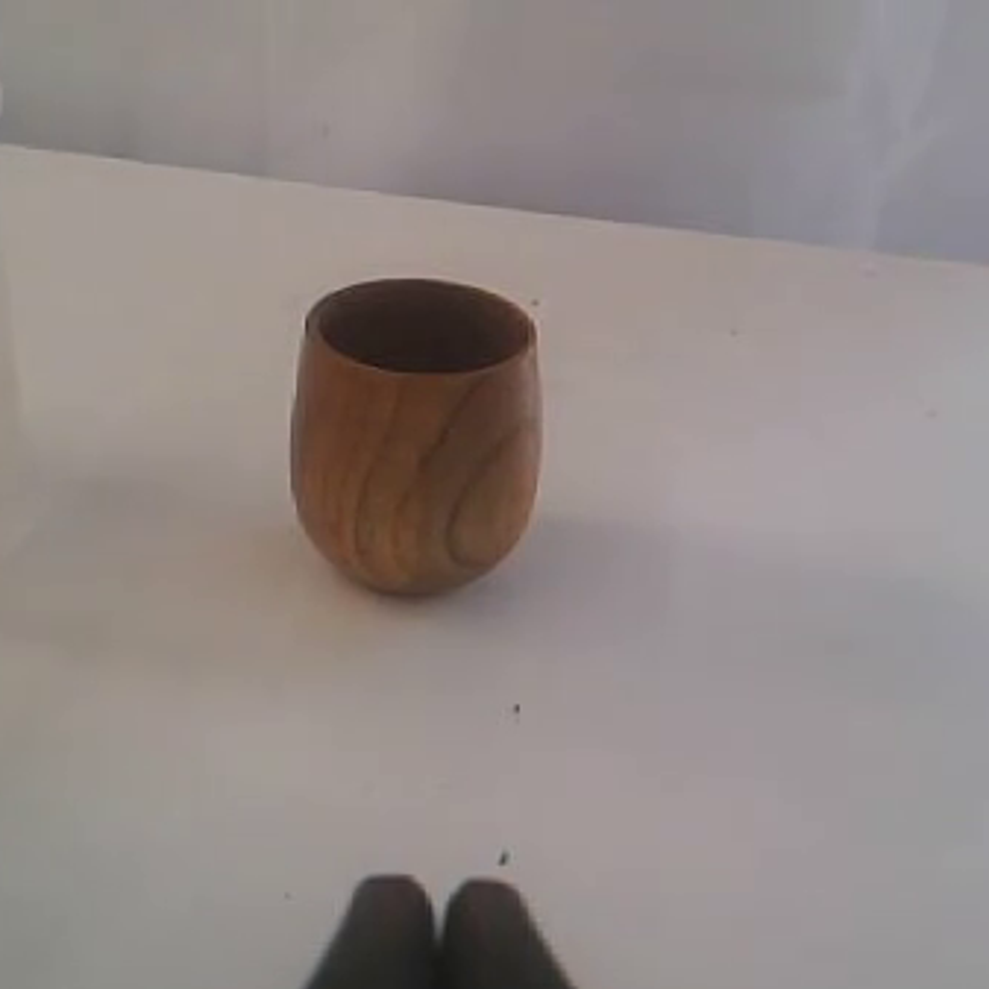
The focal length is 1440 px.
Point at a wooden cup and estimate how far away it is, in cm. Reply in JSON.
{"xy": [415, 441], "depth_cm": 39.6}
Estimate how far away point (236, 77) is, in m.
0.740
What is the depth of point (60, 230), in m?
0.686
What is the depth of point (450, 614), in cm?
43.9
